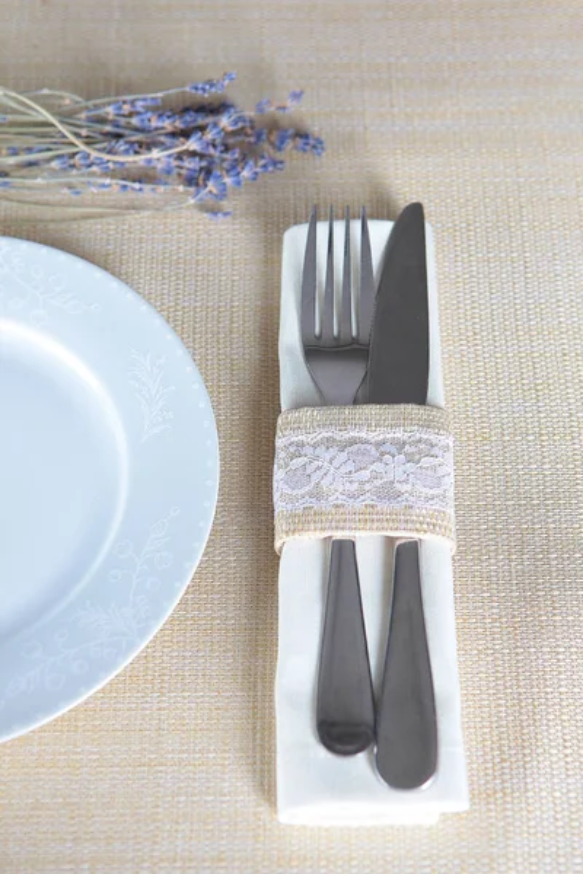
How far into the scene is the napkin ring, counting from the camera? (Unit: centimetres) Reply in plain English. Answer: In this image, the depth of the napkin ring is roughly 46.0 centimeters.
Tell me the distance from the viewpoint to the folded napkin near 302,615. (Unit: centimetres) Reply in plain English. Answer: From the lens, the folded napkin near 302,615 is about 46.1 centimeters away.
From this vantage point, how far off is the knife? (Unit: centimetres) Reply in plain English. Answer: The camera sees the knife at a depth of 45.4 centimeters.
